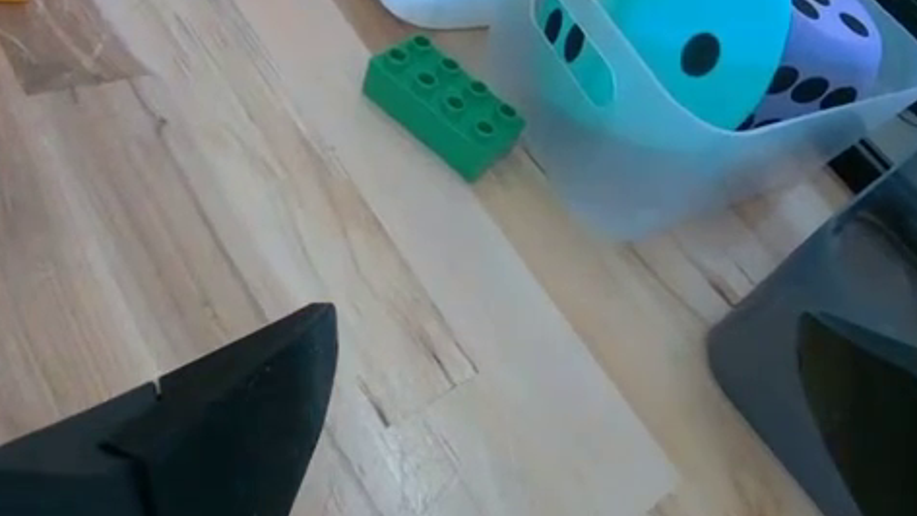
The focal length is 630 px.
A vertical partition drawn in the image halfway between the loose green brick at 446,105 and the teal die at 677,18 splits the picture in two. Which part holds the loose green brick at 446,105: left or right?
Left.

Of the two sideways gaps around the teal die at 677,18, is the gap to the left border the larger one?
Yes.

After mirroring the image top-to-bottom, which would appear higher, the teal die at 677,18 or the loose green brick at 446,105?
The loose green brick.

